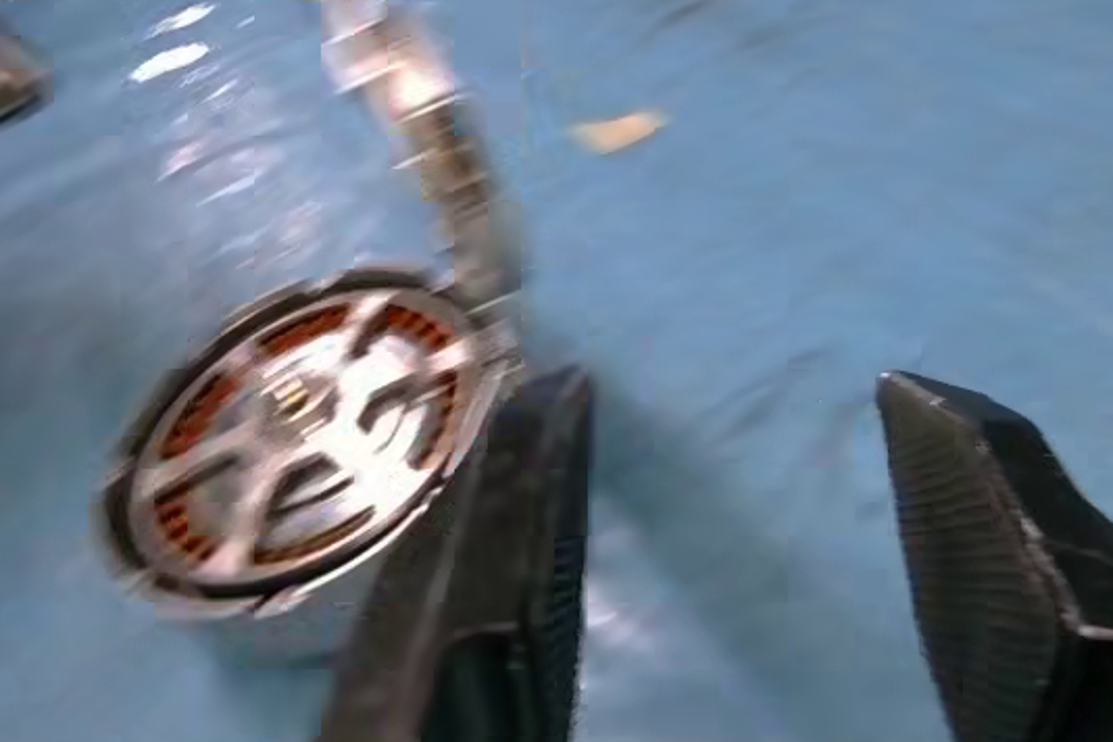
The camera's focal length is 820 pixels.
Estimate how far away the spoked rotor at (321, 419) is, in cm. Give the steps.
True size ≈ 8.8 cm
Opposite edges: (158, 595), (442, 290)
Apparent size = √((442 − 158)² + (595 − 290)²) = 417 px
Distance = focal length × true size ÷ apparent size = 820 × 8.8 ÷ 417 = 17.3 cm
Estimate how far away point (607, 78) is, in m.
0.318
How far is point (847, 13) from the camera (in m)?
0.320
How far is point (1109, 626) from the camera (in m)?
0.061
